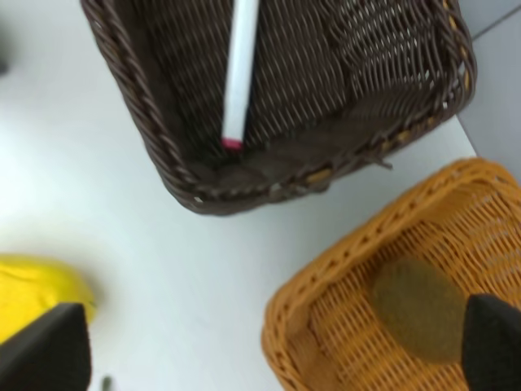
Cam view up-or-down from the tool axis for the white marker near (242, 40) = up
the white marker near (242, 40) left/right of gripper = left
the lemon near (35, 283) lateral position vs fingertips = 12.8 cm left
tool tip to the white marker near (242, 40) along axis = 25.1 cm
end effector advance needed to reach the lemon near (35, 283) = 13.5 cm
